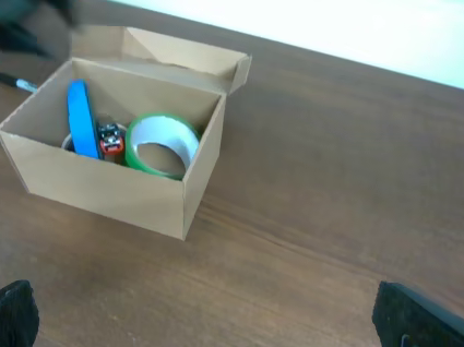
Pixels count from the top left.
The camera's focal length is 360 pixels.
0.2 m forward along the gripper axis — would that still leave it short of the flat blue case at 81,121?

Yes.

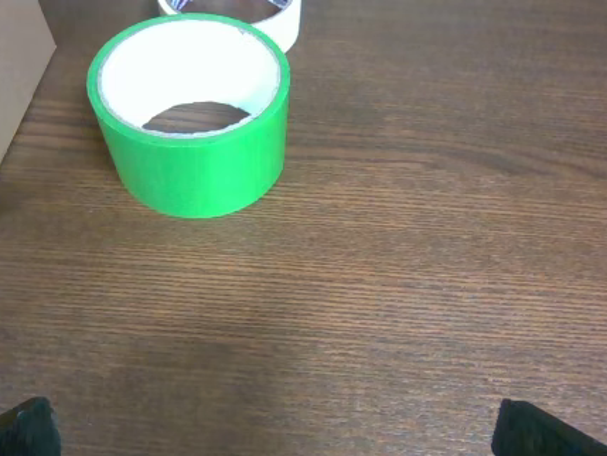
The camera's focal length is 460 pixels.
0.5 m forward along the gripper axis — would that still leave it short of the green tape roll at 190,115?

No.

